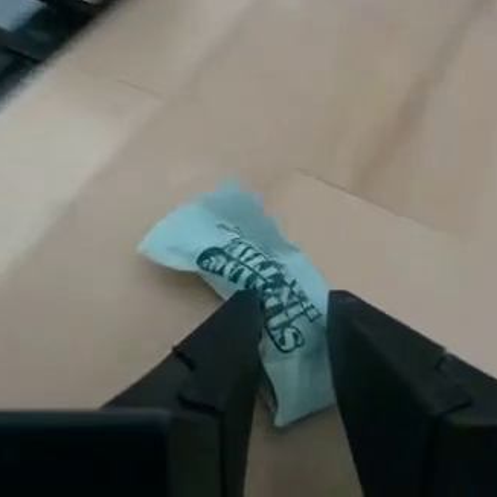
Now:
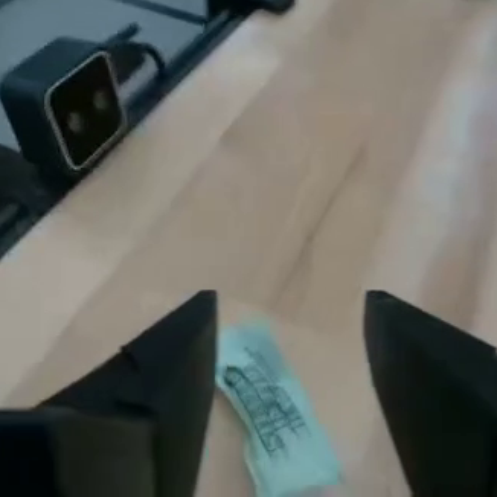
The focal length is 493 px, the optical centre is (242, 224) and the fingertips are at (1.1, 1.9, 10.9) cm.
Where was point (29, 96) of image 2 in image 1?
out of view
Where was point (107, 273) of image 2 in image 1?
[123, 140]
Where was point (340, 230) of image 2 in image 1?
[460, 85]
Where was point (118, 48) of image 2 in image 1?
out of view
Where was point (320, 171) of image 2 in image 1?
[428, 7]
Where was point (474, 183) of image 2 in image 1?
out of view
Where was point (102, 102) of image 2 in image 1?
out of view
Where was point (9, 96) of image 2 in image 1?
out of view
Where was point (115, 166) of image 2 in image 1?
[135, 8]
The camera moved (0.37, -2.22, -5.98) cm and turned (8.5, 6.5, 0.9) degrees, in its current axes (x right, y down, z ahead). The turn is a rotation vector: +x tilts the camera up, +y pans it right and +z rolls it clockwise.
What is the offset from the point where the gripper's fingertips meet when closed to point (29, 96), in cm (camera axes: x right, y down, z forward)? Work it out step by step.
Match in image 1: out of view, so can't triangulate
Estimated depth ≈ 19.5 cm
Right of the camera = (x - centre x) * depth / focal length = (29 - 242) * 19.5 / 493 = -8.4 cm
Down from the camera = (y - centre y) * depth / focal length = (96 - 224) * 19.5 / 493 = -5.1 cm
From the fingertips = (right, down, depth) - fingertips = (-8.4, -5.1, 19.5) - (1.1, 1.9, 10.9) = (-9.5, -7.0, 8.6) cm
If I closed now, would that point be between the fingertips? no
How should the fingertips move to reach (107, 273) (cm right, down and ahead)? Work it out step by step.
Match in image 1: (123, 140)
Lens distortion: small
Corrected for the turn = (123, 140) rotated by (-8.5, -6.5, -0.9) degrees = (63, 215)
Parallax in y = 215 - 273 = -58 px
Pixels from centre = 215 - 224 = -9 px
Depth = (focal length * move down - pixels from centre * move ahead) / parallax = (493 * (-2.22) - (-9) * (-5.98)) / (-58) = (-1094.46 - 53.82) / (-58) = -1148.28 / (-58) = 19.8 cm
Right of the camera = (x - centre x) * depth / focal length = (107 - 242) * 19.8 / 493 = -5.4 cm
Down from the camera = (y - centre y) * depth / focal length = (273 - 224) * 19.8 / 493 = 2.0 cm
From the fingertips = (right, down, depth) - fingertips = (-5.4, 2.0, 19.8) - (1.1, 1.9, 10.9) = (-6.5, 0.1, 8.9) cm
If I closed now, would that point be between the fingertips? no
